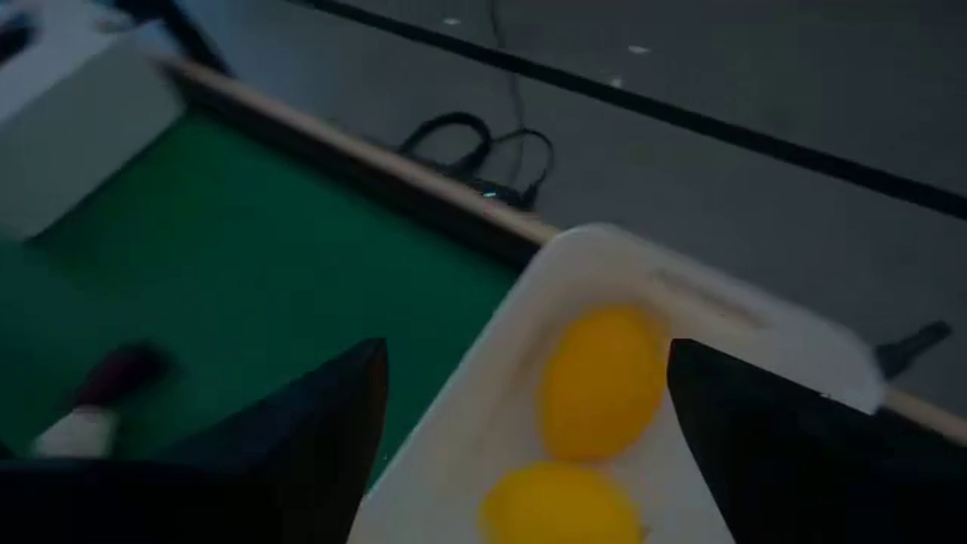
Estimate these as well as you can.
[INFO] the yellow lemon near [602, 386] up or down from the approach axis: down
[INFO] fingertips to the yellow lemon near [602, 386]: 131mm
